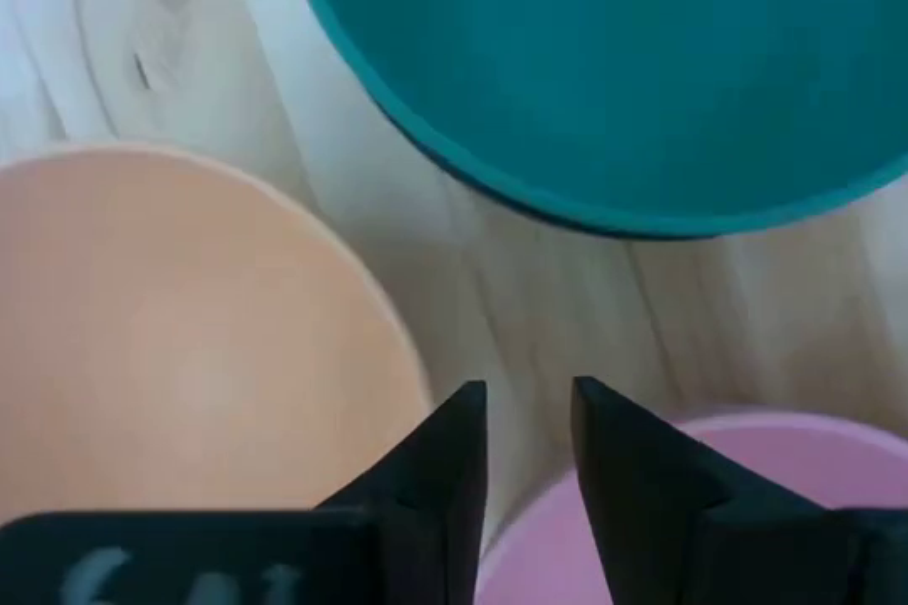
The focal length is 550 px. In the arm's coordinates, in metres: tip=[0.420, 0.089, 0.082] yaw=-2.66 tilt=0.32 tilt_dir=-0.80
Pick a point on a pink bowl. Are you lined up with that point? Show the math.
Pink bowl: at (871, 459)
Spot straight below the gripper: (527, 351)
Error right in the image ≈ 0.080 m
Error up in the image ≈ -0.017 m
Image right, in the arm's axes = (cos(yaw), sin(yaw)) = (cos(-2.66), sin(-2.66)) = (-0.886, -0.463)
Image up, in the arm's axes = (-sin(yaw), cos(yaw)) = (0.463, -0.886)
Move = error right × image right + error up × image up = 0.080 × (-0.886, -0.463) + (-0.017) × (0.463, -0.886) = (-0.079, -0.022) m
Target = tip + move = (0.420, 0.089) + (-0.079, -0.022) = (0.341, 0.067) m
Distance to move = √((-0.079)² + (-0.022)²) = 0.082 m
Lined up (within 0.02 m)? 0.082 ≥ 0.02, so no
